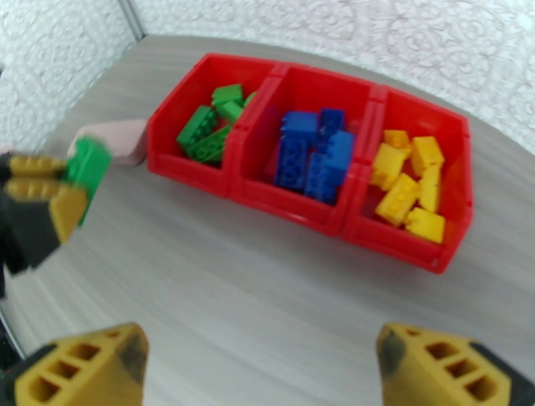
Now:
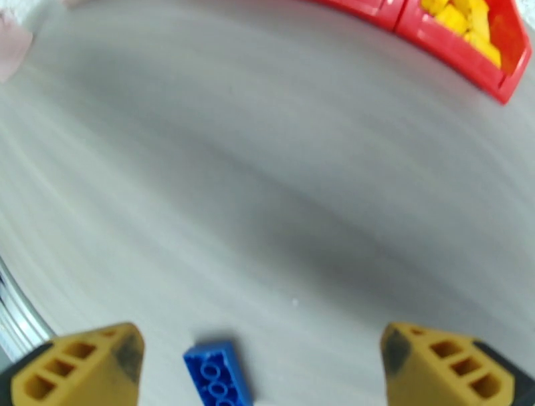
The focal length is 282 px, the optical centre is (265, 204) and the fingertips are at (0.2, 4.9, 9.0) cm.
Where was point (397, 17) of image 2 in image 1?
[341, 225]
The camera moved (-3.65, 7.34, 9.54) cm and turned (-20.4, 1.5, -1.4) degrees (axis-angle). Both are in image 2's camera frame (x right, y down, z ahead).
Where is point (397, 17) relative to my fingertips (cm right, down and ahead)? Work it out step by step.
Same point in image 1: (341, 225)
Lens distortion: too large to triangulate
Estimated depth ≈ 15.6 cm
Right of the camera ≈ 10.2 cm
Down from the camera ≈ -14.3 cm
Offset = (right, down, depth) - fingertips = (10.2, -14.3, 15.6) - (0.2, 4.9, 9.0) = (10.0, -19.2, 6.6) cm
Between the fingers? no
